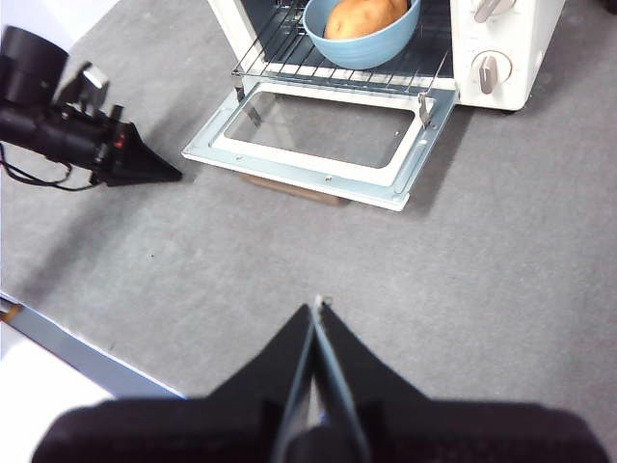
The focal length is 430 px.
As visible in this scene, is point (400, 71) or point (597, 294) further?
point (400, 71)

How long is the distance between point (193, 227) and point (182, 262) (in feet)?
0.161

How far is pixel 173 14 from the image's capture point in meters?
0.836

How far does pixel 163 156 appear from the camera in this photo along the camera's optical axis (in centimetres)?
61.8

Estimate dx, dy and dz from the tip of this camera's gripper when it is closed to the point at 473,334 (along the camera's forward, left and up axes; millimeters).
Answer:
(236, -134, -62)

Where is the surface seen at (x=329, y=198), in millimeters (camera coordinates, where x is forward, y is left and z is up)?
(492, -15, 36)

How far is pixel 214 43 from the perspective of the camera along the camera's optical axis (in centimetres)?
73.8

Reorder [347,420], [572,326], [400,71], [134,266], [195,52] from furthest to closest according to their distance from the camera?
[195,52], [134,266], [400,71], [572,326], [347,420]

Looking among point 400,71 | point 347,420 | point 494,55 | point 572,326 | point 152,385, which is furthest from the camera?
point 400,71

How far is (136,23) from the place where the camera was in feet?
2.821

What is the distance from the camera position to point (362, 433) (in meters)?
0.070

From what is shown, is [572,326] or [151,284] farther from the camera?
[151,284]

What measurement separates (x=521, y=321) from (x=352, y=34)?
309mm

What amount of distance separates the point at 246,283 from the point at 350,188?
150 millimetres

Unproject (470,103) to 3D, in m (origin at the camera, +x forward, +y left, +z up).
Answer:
(0.469, -0.166, 0.136)

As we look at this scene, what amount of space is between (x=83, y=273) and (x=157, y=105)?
0.964 feet

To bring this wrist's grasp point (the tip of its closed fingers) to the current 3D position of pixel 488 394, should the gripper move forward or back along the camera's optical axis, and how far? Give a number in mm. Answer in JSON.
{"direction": "forward", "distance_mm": 209}

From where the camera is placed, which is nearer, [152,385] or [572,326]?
[572,326]

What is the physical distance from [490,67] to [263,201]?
0.278 m

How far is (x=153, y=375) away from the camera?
436mm

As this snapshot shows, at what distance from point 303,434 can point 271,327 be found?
0.355m

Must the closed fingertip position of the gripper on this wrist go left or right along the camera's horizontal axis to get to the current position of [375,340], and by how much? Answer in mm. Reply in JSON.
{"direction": "right", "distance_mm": 53}

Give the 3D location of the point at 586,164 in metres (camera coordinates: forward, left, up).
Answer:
(0.424, -0.262, 0.064)

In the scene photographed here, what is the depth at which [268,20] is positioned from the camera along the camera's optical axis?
527 millimetres

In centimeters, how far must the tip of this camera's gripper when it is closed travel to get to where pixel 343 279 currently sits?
30.2

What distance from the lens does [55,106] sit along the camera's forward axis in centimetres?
47.1

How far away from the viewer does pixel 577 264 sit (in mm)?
376
